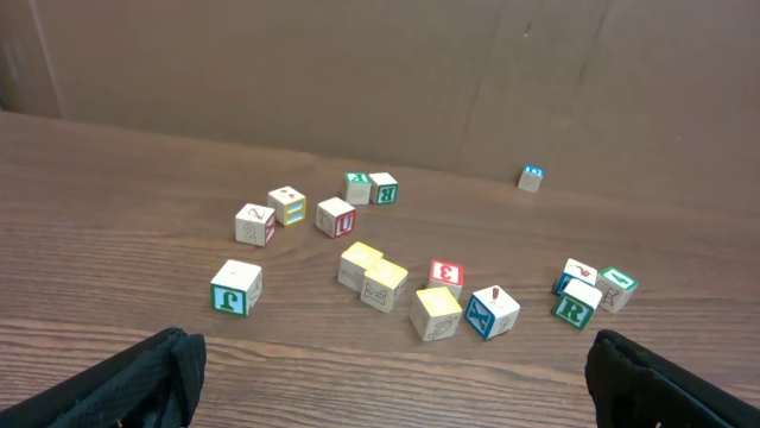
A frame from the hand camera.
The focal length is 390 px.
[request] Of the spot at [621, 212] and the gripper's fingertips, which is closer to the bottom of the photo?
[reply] The gripper's fingertips
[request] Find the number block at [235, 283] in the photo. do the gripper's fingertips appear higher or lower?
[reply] Lower
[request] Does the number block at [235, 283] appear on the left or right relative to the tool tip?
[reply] Left
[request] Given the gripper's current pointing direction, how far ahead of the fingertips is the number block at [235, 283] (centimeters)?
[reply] 17 cm
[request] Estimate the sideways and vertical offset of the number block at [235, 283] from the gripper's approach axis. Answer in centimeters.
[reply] 11 cm to the left / 11 cm down
